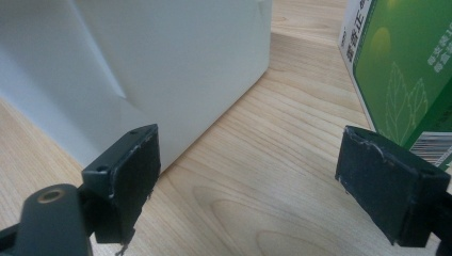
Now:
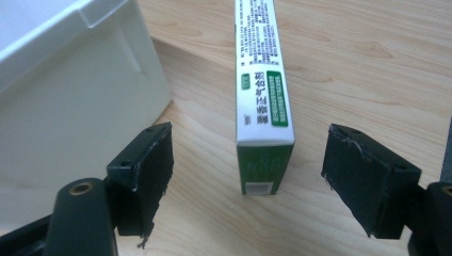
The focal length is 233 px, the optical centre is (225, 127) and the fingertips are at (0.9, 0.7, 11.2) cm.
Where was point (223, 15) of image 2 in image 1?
[307, 5]
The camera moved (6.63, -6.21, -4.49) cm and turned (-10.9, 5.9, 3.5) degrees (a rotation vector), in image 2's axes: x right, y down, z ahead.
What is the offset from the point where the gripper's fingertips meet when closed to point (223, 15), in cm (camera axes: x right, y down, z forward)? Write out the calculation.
Match in image 1: (307, 5)
Lens distortion: small
Without the rotation = (307, 5) rotated by (10.9, -5.9, -3.5) degrees = (280, -58)
Parallax in y = -58 - 15 = -73 px
Pixels from centre = -58 - 127 = -185 px
Depth = (focal length × move down - pixels from centre × move ahead) / parallax = (233 × (-6.21) - (-185) × (-4.49)) / (-73) = (-1446.93 - 830.65) / (-73) = -2277.58 / (-73) = 31.2 cm
Right of the camera ≈ -0.3 cm
Down from the camera ≈ -15.2 cm
From the fingertips = (right, down, depth) - fingertips = (-0.3, -15.2, 31.2) - (0.9, 0.7, 11.2) = (-1.2, -15.9, 20.0) cm
Is that point where the fingertips would close? no
